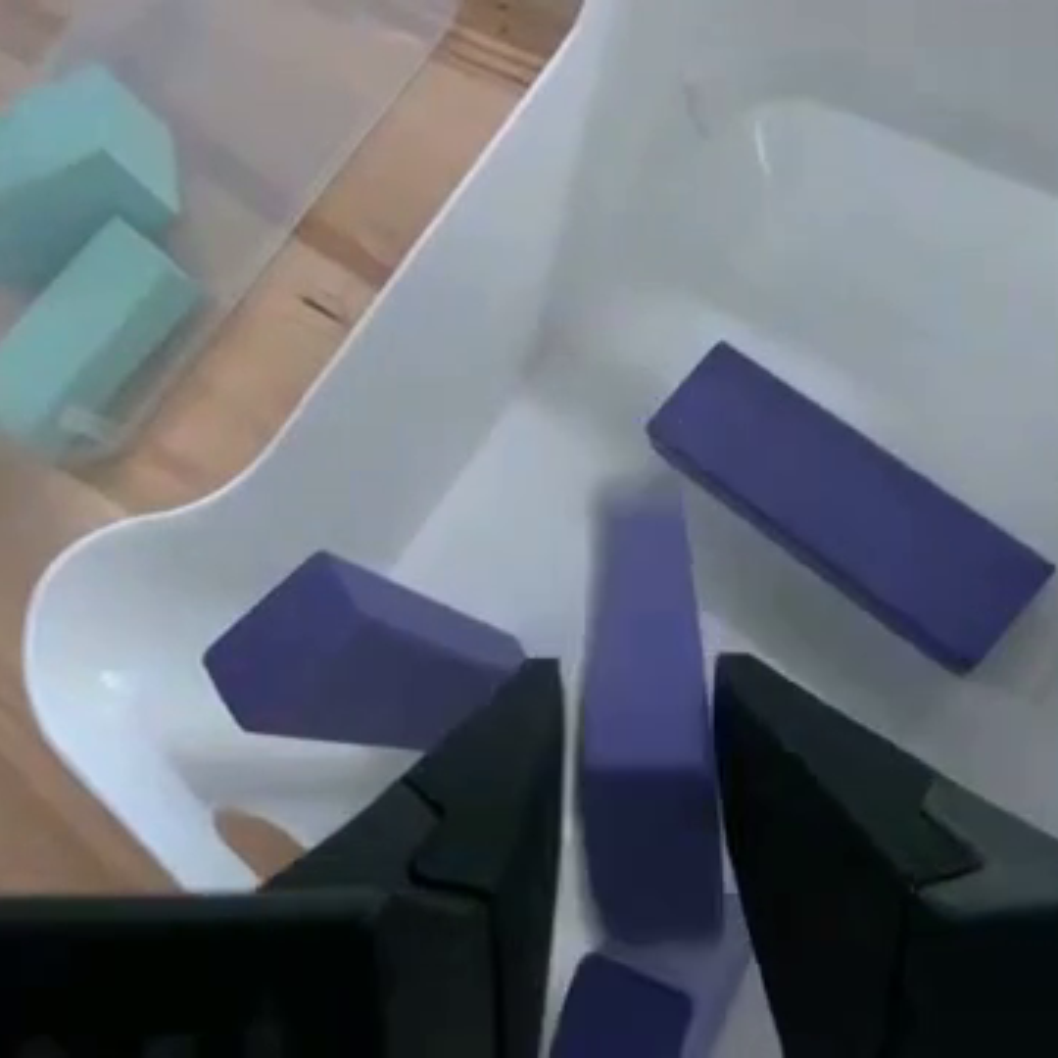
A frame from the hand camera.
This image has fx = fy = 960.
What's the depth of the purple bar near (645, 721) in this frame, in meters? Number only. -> 0.101
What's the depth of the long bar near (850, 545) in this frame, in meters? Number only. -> 0.175
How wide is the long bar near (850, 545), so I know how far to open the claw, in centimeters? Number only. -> 2.6
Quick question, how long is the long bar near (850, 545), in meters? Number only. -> 0.075
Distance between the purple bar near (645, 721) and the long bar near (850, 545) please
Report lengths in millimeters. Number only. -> 88
